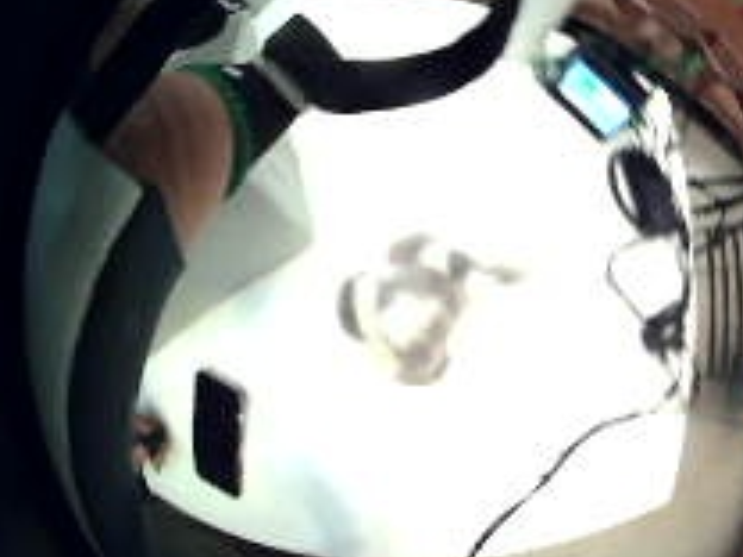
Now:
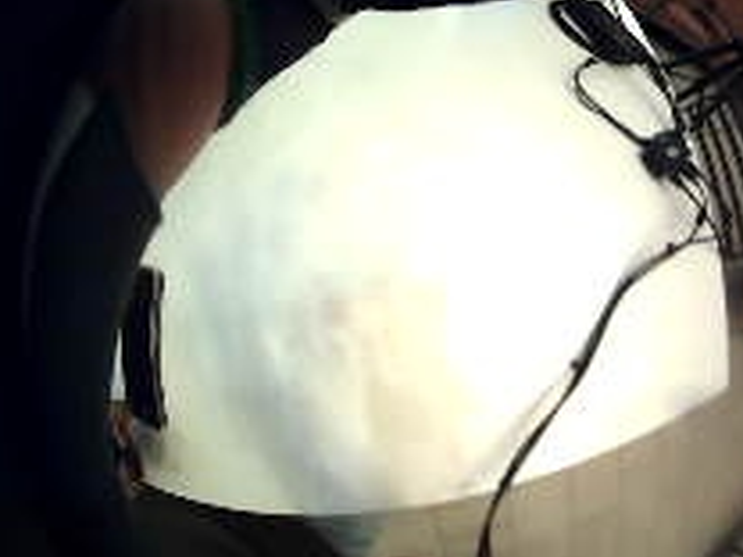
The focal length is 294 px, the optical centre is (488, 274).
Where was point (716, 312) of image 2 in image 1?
[672, 450]
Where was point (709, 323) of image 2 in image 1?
[663, 459]
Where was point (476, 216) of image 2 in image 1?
[503, 401]
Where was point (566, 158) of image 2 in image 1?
[581, 348]
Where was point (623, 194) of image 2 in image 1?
[618, 374]
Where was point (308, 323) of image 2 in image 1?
[368, 464]
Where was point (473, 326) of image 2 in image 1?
[487, 475]
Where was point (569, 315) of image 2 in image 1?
[555, 467]
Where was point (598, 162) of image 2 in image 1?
[606, 347]
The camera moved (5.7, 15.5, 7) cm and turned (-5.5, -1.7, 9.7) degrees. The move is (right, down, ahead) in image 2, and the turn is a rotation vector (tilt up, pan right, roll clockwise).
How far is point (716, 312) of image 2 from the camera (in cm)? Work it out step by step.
In image 1: (672, 450)
Lens distortion: too large to triangulate
Estimated depth ≈ 32.2 cm
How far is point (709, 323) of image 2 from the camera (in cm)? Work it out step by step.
In image 1: (663, 459)
Lens distortion: too large to triangulate
Estimated depth ≈ 31.5 cm
